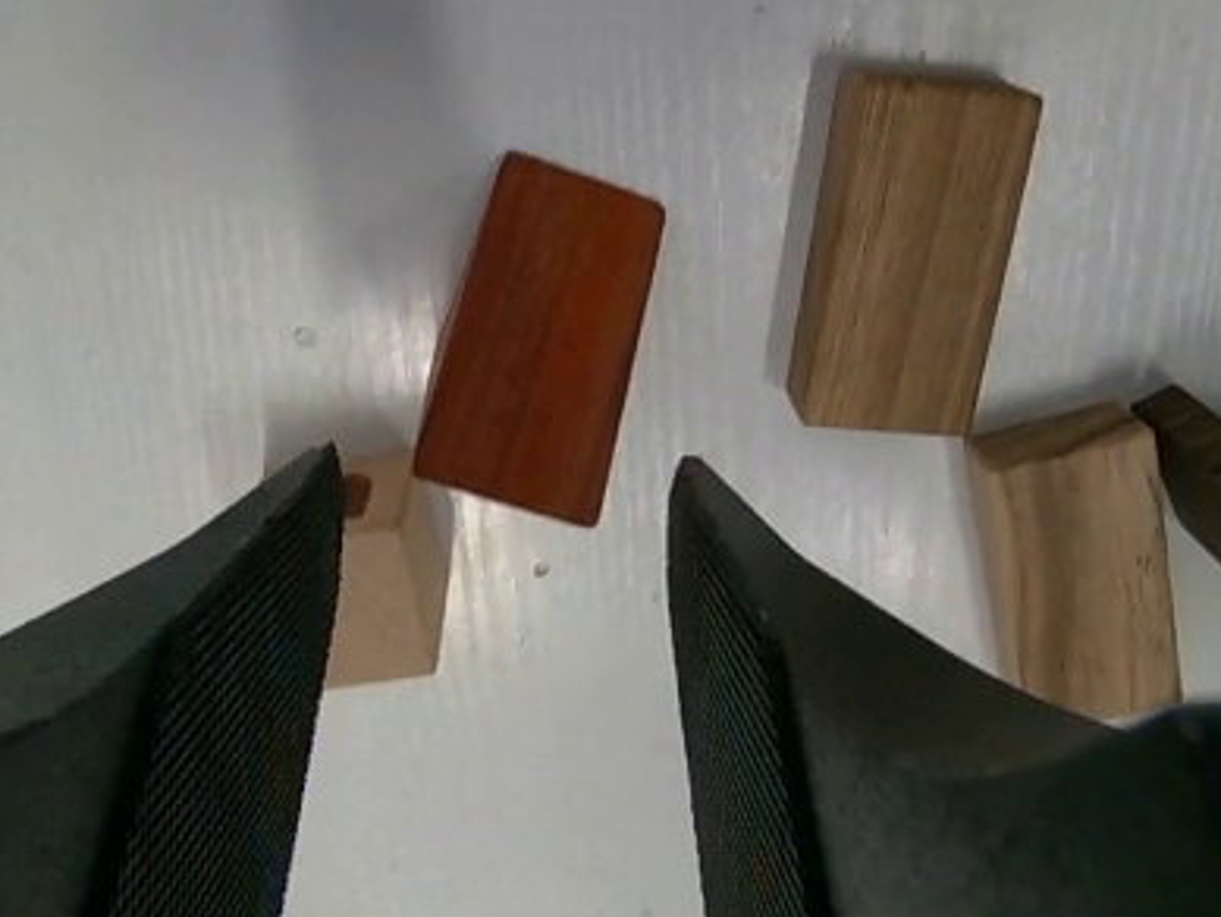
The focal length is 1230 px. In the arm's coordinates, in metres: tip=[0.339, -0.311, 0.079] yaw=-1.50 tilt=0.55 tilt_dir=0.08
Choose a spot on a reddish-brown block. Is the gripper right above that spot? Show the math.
Reddish-brown block: pixel (541, 337)
Going straight down, the gripper lands at: (514, 357)
Offset right in the image ≈ 0.004 m
Offset up in the image ≈ 0.002 m
Image right, in the arm's axes = (cos(yaw), sin(yaw)) = (cos(-1.50), sin(-1.50)) = (0.071, -0.997)
Image up, in the arm's axes = (-sin(yaw), cos(yaw)) = (0.997, 0.071)
Move = offset right × image right + offset up × image up = 0.004 × (0.071, -0.997) + 0.002 × (0.997, 0.071) = (0.002, -0.004) m
Target = tip + move = (0.339, -0.311) + (0.002, -0.004) = (0.341, -0.315) m
Length of the move = √(0.002² + (-0.004)²) = 0.004 m
Lined up (within 0.02 m)? 0.004 < 0.02, so yes
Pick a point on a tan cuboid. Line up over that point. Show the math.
Tan cuboid: pixel (911, 249)
Going straight down, the gripper lands at: (514, 357)
Offset right in the image ≈ 0.064 m
Offset up in the image ≈ 0.014 m
Image right, in the arm's axes = (cos(yaw), sin(yaw)) = (cos(-1.50), sin(-1.50)) = (0.071, -0.997)
Image up, in the arm's axes = (-sin(yaw), cos(yaw)) = (0.997, 0.071)
Move = offset right × image right + offset up × image up = 0.064 × (0.071, -0.997) + 0.014 × (0.997, 0.071) = (0.019, -0.063) m
Target = tip + move = (0.339, -0.311) + (0.019, -0.063) = (0.358, -0.374) m
Length of the move = √(0.019² + (-0.063)²) = 0.066 m
Already lined up (within 0.02 m)? 0.066 ≥ 0.02, so no
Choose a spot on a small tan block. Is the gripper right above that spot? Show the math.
Small tan block: pixel (384, 563)
Going straight down, the gripper lands at: (514, 357)
Offset right in the image ≈ -0.021 m
Offset up in the image ≈ -0.035 m
Image right, in the arm's axes = (cos(yaw), sin(yaw)) = (cos(-1.50), sin(-1.50)) = (0.071, -0.997)
Image up, in the arm's axes = (-sin(yaw), cos(yaw)) = (0.997, 0.071)
Move = offset right × image right + offset up × image up = -0.021 × (0.071, -0.997) + (-0.035) × (0.997, 0.071) = (-0.036, 0.018) m
Target = tip + move = (0.339, -0.311) + (-0.036, 0.018) = (0.303, -0.293) m
Length of the move = √((-0.036)² + 0.018²) = 0.040 m
Lined up (within 0.02 m)? 0.040 ≥ 0.02, so no
